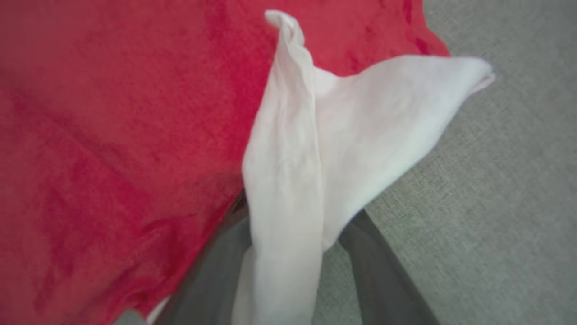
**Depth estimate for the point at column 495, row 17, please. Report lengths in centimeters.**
approx. 9.9cm

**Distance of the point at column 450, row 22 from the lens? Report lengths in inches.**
approx. 3.9in

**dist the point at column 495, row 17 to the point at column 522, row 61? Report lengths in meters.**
approx. 0.025m

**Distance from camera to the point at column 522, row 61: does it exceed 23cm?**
no

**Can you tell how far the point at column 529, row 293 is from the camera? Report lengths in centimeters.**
approx. 9.1cm

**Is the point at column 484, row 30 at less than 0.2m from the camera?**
yes

